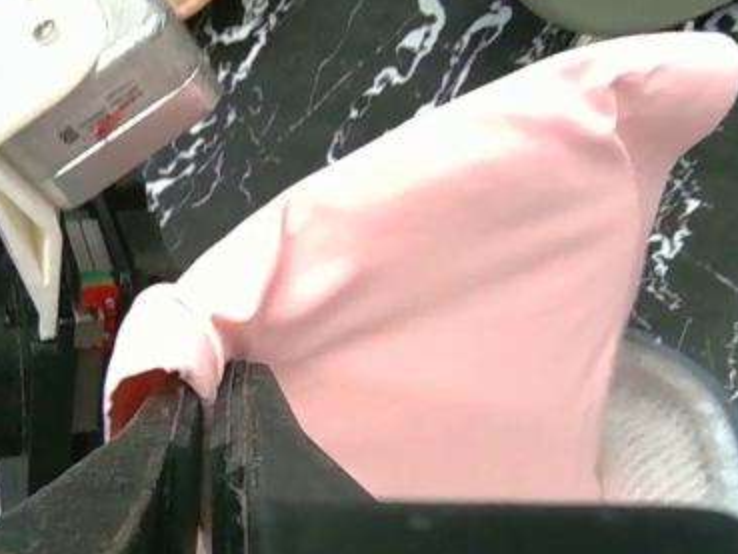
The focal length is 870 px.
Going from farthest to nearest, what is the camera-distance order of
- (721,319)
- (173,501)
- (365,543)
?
(721,319)
(173,501)
(365,543)

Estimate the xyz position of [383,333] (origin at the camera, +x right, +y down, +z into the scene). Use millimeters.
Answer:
(2, 11, 168)

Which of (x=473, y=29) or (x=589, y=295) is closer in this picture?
(x=589, y=295)

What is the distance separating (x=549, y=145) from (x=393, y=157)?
34 millimetres

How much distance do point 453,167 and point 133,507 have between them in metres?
0.105

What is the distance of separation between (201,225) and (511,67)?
0.664 feet

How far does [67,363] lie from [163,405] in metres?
0.087

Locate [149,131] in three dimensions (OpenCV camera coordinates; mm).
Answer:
(-43, -28, 164)

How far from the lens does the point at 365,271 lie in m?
0.161

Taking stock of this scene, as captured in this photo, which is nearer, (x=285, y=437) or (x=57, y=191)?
(x=285, y=437)

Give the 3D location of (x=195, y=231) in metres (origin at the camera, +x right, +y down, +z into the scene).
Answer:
(-0.108, -0.028, 0.525)

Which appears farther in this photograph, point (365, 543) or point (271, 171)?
point (271, 171)

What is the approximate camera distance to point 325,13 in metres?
0.574

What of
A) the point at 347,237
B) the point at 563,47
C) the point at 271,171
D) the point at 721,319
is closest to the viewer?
the point at 347,237

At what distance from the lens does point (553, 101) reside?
0.181 m

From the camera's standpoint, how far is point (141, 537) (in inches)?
2.85

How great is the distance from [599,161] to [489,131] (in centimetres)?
2.7

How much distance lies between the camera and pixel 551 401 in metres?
0.189

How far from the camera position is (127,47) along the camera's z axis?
153 mm

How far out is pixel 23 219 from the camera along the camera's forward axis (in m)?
0.167

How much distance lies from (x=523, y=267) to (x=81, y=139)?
0.090 metres

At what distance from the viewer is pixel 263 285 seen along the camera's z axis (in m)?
0.146

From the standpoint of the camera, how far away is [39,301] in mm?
181
